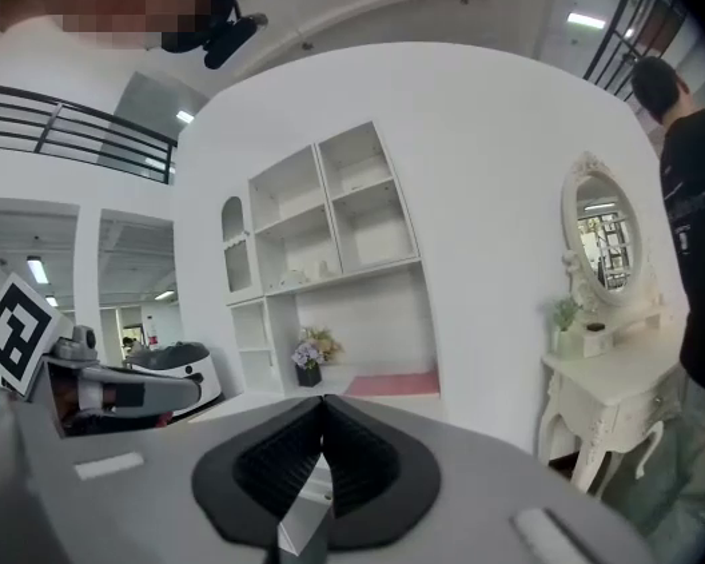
Question: Measure how much further back point (214, 249) is relative to point (342, 354).
(a) 57.2 cm (b) 28.9 cm
Answer: b

Question: Measure how much further back point (188, 136) is relative to point (330, 348).
(a) 27.6 cm (b) 57.2 cm (c) 13.3 cm
Answer: b

Question: Estimate the distance from the camera to point (391, 325).
(a) 151.5 cm (b) 95.0 cm
Answer: b

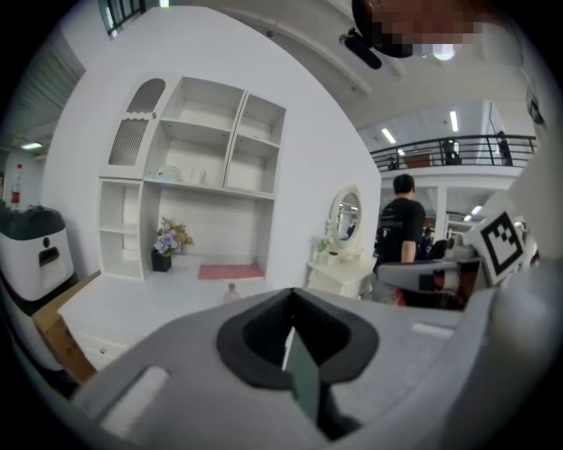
Question: Measure how much further back point (251, 218) is relative to the small container at (231, 293).
(a) 103.7 cm (b) 46.9 cm (c) 69.7 cm (d) 154.3 cm
Answer: b

Question: Estimate the distance from the camera to point (303, 173).
(a) 215.9 cm (b) 111.0 cm
Answer: b

